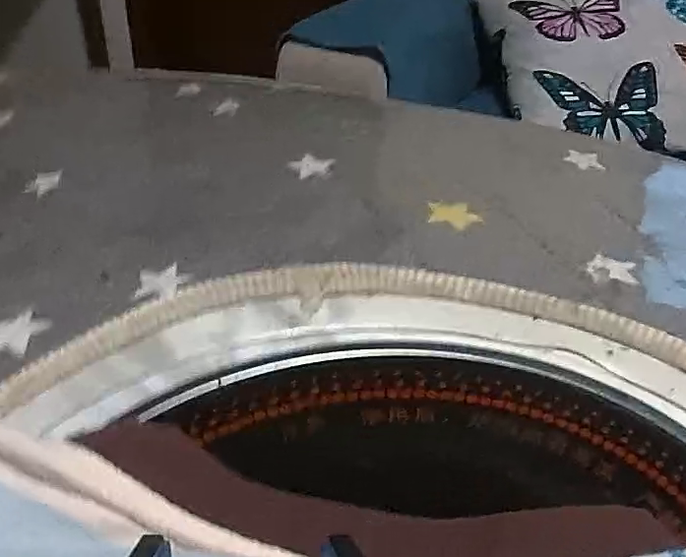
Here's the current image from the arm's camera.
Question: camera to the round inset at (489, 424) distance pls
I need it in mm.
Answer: I'd say 219 mm.

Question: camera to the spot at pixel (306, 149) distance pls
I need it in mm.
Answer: I'd say 393 mm.

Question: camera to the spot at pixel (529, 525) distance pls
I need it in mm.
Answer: I'd say 183 mm.

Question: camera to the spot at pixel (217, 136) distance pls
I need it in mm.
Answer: I'd say 411 mm.

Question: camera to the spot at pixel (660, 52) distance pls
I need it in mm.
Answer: I'd say 1207 mm.

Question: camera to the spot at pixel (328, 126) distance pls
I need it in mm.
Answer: I'd say 421 mm.

